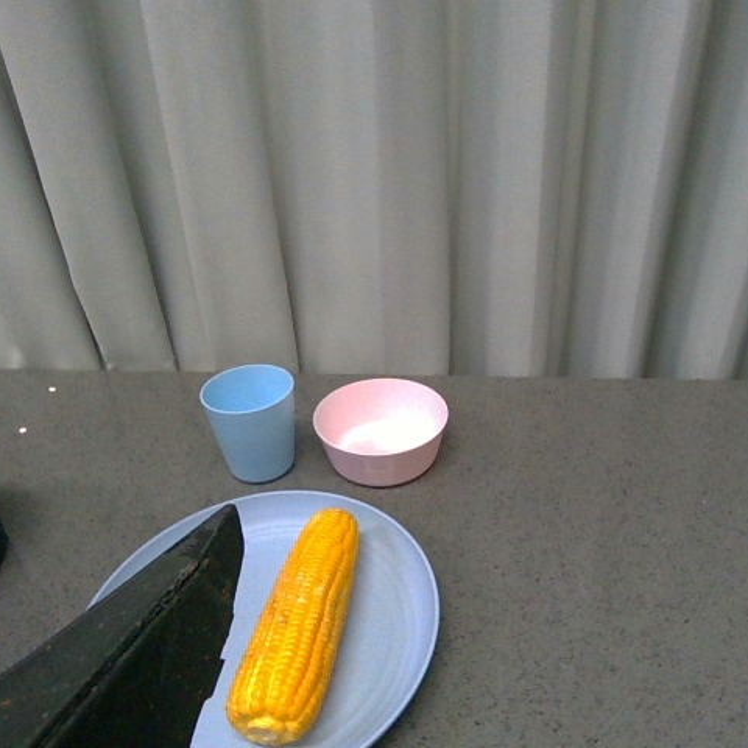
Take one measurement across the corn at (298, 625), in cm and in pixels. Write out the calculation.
Physical size ≈ 4.9 cm
Opposite edges: (262, 610), (338, 642)
Apparent size = sqrt((338 - 262)^2 + (642 - 610)^2) = 82 px
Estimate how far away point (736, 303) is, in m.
0.66
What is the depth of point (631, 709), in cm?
36.1
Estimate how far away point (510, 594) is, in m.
0.43
